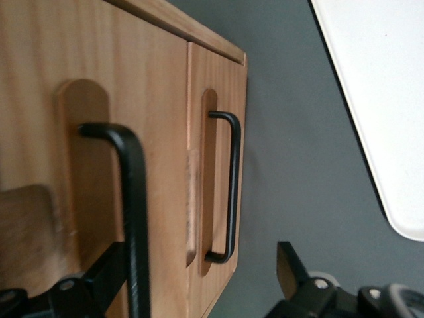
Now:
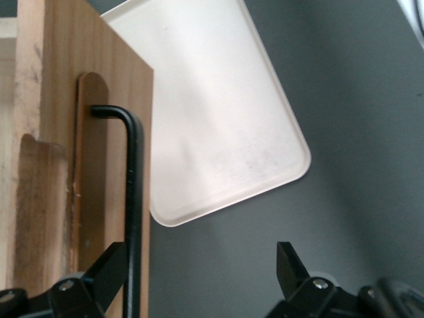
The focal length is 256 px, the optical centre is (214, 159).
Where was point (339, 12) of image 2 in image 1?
out of view
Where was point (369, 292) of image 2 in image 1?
on the gripper
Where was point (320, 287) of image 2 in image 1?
on the gripper
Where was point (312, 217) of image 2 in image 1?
out of view
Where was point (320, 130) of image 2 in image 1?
out of view
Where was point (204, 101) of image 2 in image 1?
out of view
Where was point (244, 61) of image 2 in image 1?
out of view
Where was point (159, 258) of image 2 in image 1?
[389, 268]
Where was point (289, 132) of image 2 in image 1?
out of view
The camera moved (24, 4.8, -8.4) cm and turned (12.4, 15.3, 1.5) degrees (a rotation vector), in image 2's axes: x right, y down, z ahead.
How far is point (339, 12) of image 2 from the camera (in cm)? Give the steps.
In image 1: out of view, so can't triangulate
Depth by eye: about 39.0 cm
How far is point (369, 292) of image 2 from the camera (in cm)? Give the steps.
In image 1: it moves with the camera, so can't triangulate
Depth by eye: about 9.0 cm
